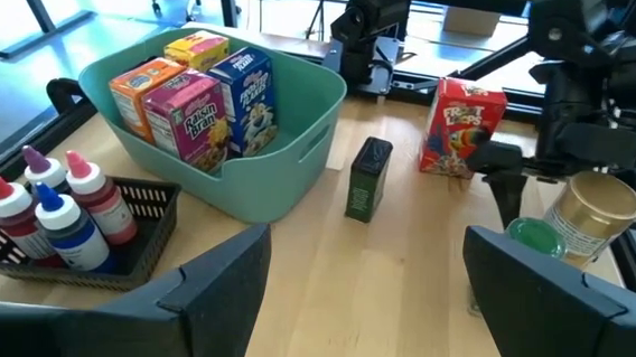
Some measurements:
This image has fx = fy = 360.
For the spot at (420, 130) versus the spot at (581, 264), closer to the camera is the spot at (581, 264).
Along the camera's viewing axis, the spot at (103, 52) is 235.7 centimeters out.
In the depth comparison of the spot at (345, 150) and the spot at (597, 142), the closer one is the spot at (597, 142).
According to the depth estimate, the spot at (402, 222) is 42.3 centimeters from the camera.
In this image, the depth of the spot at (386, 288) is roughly 36.3 centimeters.
